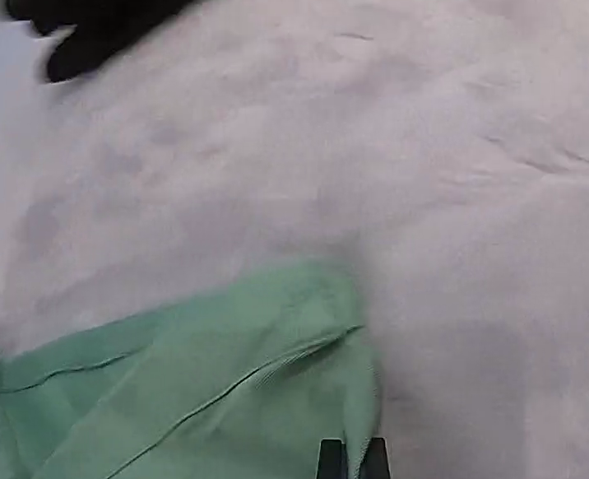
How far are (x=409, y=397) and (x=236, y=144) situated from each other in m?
0.117

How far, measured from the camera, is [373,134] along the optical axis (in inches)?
6.06

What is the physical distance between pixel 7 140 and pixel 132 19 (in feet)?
0.699

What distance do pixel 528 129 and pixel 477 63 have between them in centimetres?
3.1

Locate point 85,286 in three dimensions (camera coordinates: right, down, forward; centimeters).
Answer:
(-9.8, 1.8, 22.3)

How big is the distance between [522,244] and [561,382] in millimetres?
34

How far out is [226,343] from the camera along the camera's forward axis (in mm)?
139

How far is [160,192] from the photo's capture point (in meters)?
0.210

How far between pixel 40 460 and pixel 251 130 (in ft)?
0.563

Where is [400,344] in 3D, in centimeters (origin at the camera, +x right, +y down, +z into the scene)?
(2.7, 2.6, 12.4)

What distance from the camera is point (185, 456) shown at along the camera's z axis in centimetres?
14.1

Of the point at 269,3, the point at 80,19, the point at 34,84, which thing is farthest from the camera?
the point at 34,84

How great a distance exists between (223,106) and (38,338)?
0.150 m

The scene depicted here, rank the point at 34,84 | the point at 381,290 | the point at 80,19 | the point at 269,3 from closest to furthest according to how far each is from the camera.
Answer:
the point at 381,290, the point at 269,3, the point at 80,19, the point at 34,84

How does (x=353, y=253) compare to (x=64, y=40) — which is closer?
(x=353, y=253)

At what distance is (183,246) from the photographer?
187 mm

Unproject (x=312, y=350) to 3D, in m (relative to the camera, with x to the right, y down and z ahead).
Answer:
(0.004, 0.028, 0.126)

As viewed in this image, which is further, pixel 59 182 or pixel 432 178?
pixel 59 182

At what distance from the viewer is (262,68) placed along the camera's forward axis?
0.667ft

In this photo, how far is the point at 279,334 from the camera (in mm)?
131

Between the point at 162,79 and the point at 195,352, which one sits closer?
the point at 195,352

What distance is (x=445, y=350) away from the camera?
0.116m

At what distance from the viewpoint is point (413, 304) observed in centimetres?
12.6
